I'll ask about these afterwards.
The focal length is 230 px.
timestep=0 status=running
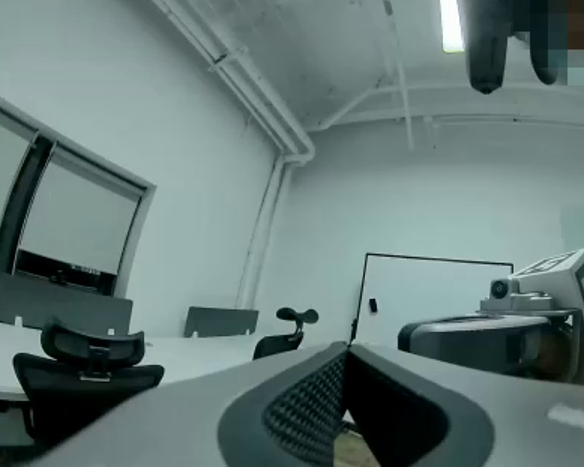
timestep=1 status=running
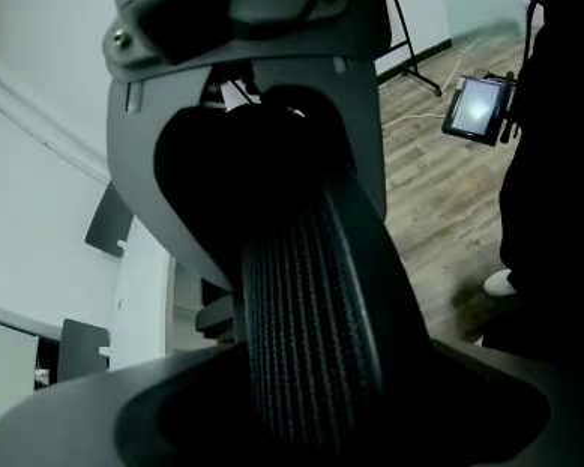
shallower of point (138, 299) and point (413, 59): point (138, 299)
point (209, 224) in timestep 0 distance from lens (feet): 6.5
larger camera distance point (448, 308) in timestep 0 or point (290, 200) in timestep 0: point (290, 200) in timestep 0
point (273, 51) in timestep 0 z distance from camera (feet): 7.0
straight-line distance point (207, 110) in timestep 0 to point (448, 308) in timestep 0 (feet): 8.5
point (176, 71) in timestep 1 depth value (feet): 0.3
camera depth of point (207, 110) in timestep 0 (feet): 6.1
